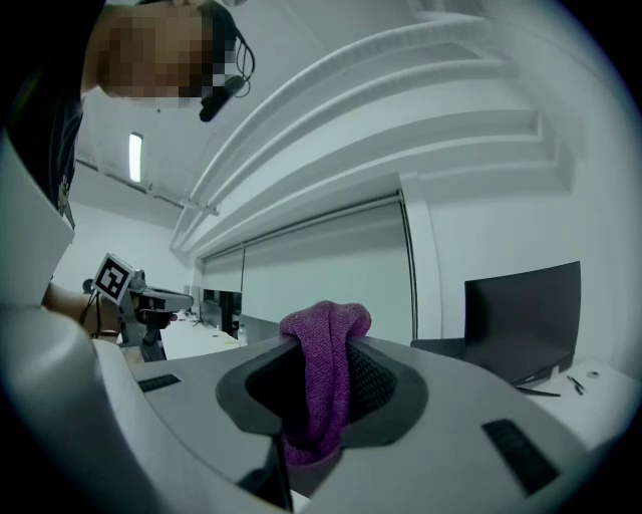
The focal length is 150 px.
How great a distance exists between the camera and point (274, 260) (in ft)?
4.657

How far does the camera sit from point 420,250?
587mm

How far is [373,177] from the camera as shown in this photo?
2.533 ft

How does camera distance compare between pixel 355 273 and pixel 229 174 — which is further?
pixel 229 174

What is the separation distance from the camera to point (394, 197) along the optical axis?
34.28 inches

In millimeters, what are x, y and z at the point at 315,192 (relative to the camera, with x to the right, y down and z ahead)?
(-62, -439, 984)

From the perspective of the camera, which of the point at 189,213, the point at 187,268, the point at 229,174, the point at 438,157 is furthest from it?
the point at 187,268

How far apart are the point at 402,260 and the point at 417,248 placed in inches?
9.21

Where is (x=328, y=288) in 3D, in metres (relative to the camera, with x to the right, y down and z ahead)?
(0.028, 0.224, 1.046)

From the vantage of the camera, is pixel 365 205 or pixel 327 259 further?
pixel 327 259

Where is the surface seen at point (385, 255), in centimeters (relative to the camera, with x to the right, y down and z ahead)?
(36.9, -0.7, 87.6)

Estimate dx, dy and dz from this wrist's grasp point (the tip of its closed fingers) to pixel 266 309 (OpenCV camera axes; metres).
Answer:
(-0.554, 0.459, 1.257)

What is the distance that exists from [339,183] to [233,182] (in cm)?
83.1

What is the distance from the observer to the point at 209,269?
245.9cm

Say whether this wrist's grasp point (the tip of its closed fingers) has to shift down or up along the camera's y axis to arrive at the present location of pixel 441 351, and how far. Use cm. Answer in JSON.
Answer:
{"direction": "down", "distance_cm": 29.8}

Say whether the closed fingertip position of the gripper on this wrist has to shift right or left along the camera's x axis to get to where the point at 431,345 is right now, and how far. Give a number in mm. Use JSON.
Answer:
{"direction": "right", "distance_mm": 405}

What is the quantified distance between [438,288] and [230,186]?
1.513 metres

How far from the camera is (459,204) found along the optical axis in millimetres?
535

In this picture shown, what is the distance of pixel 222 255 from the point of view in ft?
7.133

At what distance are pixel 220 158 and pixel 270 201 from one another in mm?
561

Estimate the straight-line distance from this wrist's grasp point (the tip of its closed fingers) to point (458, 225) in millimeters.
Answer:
758

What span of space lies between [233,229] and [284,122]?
132.8cm

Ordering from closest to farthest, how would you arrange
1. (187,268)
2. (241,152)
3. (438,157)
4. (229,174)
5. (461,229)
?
(461,229) → (438,157) → (241,152) → (229,174) → (187,268)

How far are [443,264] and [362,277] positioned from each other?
0.477 meters

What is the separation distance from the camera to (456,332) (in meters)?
0.465

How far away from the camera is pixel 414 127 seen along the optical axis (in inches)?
23.63

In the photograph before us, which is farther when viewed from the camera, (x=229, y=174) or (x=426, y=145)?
(x=229, y=174)
